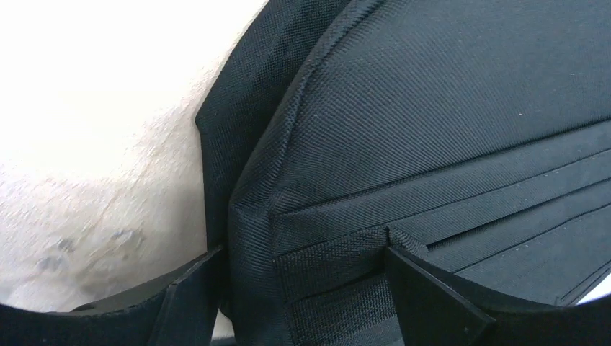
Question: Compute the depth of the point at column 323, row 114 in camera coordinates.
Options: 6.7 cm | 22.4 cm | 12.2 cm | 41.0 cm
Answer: 12.2 cm

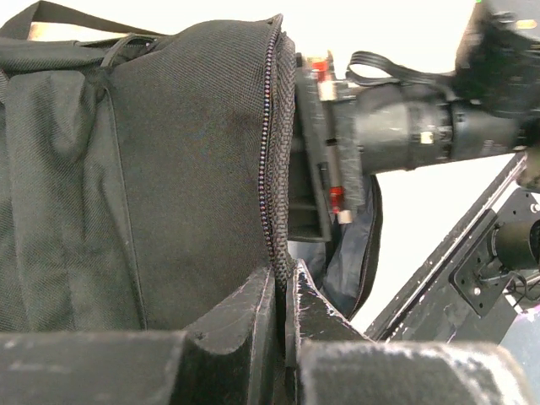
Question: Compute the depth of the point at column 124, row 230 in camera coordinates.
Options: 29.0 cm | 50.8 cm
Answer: 29.0 cm

